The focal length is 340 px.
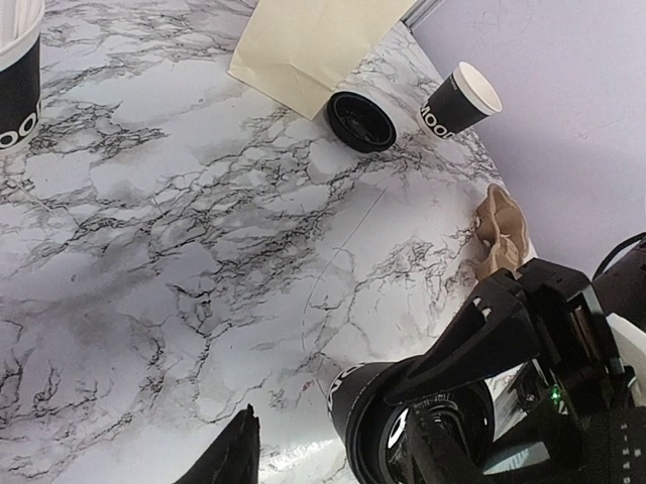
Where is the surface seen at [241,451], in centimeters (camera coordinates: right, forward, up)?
(-2.2, 7.5, -5.2)

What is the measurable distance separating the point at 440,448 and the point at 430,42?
2.777ft

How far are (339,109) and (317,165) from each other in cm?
8.7

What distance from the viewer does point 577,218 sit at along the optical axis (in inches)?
21.34

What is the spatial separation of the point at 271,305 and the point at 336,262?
7.7cm

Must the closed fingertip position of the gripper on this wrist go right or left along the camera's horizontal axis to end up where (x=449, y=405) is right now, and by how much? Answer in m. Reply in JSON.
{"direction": "right", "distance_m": 0.061}

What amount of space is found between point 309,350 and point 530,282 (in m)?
0.18

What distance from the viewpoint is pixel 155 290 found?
218 millimetres

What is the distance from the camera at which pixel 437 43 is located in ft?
2.21

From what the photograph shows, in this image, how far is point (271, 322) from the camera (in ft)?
0.84

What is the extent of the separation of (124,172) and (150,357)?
142 millimetres

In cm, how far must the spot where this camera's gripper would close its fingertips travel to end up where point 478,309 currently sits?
10.0

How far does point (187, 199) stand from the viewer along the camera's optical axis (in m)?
0.25

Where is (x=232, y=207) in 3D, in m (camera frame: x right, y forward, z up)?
(-0.080, 0.273, 0.034)

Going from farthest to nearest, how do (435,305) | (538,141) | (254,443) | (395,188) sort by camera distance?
(538,141) → (395,188) → (435,305) → (254,443)

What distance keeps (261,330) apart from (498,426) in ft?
1.06

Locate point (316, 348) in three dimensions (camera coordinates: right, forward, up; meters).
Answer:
(-0.010, 0.267, -0.080)

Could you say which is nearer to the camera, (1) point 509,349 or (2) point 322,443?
(1) point 509,349

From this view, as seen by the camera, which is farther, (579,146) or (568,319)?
(579,146)

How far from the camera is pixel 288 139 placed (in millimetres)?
331

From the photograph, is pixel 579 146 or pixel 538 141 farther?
pixel 538 141

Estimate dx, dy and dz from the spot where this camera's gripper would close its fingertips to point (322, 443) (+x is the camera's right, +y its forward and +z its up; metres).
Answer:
(-0.006, 0.146, -0.100)

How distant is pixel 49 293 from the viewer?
17.5cm

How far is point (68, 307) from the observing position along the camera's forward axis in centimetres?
18.0

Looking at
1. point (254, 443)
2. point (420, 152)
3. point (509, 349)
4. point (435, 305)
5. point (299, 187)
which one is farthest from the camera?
point (420, 152)

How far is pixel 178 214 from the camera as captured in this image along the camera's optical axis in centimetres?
24.5

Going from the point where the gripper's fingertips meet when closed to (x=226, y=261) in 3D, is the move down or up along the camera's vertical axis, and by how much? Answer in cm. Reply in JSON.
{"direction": "up", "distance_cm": 4.3}
